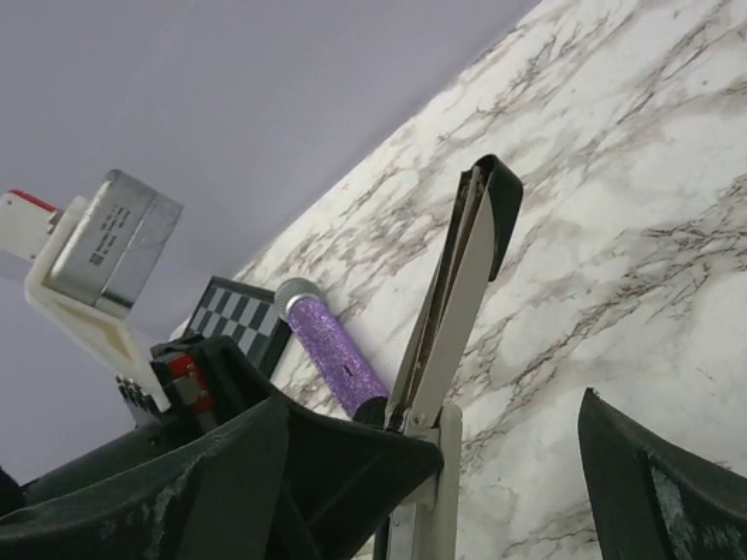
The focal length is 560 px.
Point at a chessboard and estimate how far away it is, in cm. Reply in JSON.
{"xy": [232, 310], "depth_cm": 73.8}
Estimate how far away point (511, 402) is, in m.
0.37
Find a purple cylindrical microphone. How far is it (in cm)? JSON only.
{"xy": [345, 371], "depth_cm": 45.8}
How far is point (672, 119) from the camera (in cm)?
36.9
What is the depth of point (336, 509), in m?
0.22
